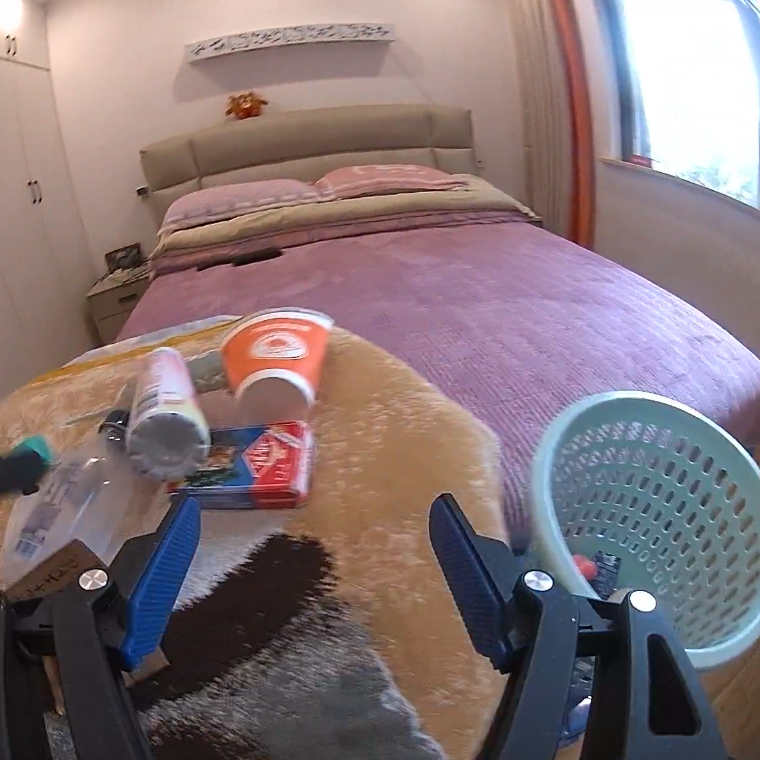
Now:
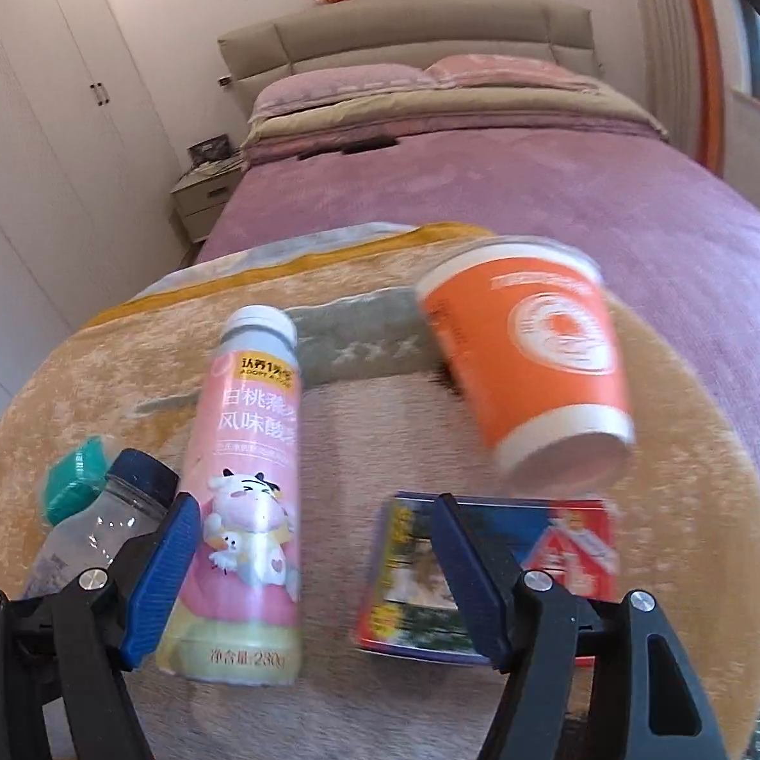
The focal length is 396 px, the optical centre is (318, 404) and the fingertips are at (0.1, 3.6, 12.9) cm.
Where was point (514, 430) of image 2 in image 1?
[239, 388]
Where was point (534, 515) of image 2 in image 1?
[257, 430]
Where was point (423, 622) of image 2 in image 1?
[195, 477]
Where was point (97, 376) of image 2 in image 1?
[38, 408]
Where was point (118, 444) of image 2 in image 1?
[53, 440]
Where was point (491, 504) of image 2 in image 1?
[235, 428]
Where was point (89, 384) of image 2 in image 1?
[33, 413]
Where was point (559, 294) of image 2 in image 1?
[283, 331]
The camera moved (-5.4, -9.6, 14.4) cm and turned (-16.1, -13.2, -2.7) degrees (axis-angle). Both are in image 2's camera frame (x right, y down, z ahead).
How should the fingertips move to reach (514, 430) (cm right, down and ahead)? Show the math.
In image 1: (239, 388)
Lens distortion: too large to triangulate
Depth by eye ≈ 11.5 cm
Right of the camera ≈ 6.2 cm
Down from the camera ≈ 0.8 cm
Offset = (right, down, depth) - fingertips = (6.2, 0.8, 11.5) - (0.1, 3.6, 12.9) = (6.1, -2.8, -1.4) cm
Between the fingers? no
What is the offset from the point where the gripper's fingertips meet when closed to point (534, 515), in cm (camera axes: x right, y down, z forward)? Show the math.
In image 1: (257, 430)
Lens distortion: too large to triangulate
Depth by eye ≈ 11.7 cm
Right of the camera ≈ 7.4 cm
Down from the camera ≈ 3.8 cm
Offset = (right, down, depth) - fingertips = (7.4, 3.8, 11.7) - (0.1, 3.6, 12.9) = (7.3, 0.2, -1.2) cm
Between the fingers? no
